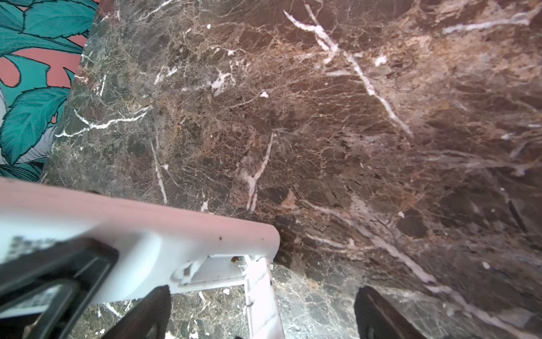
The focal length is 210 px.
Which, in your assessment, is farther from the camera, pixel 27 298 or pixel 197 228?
pixel 197 228

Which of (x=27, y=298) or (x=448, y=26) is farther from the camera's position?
(x=448, y=26)

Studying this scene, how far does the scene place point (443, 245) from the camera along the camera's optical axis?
0.440ft

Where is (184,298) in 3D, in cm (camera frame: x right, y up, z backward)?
(-8.5, -11.8, -20.2)

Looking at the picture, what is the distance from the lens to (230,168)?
212mm

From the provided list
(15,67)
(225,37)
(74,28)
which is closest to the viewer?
(225,37)

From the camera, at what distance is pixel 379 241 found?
0.148 metres

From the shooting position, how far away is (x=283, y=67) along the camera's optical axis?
0.211 metres

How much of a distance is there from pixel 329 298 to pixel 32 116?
24.40 inches

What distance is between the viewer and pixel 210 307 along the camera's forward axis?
7.42 inches

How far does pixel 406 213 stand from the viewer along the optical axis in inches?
5.71

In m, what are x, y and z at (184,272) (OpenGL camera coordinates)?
(-0.047, -0.052, -0.112)

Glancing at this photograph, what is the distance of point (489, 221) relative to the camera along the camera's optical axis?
12.8 centimetres

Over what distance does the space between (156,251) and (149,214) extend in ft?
0.054

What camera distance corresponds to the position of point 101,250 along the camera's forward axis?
7.0cm

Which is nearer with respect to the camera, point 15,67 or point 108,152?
point 108,152

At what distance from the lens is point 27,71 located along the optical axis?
15.82 inches

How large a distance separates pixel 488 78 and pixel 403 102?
46 millimetres

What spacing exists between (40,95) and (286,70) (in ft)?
1.761

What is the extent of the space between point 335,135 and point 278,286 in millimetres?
122

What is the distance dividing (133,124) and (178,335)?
0.257m

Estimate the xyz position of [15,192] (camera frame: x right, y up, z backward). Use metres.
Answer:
(-0.075, -0.006, -0.058)

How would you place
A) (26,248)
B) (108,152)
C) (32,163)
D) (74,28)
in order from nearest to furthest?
(26,248), (108,152), (32,163), (74,28)
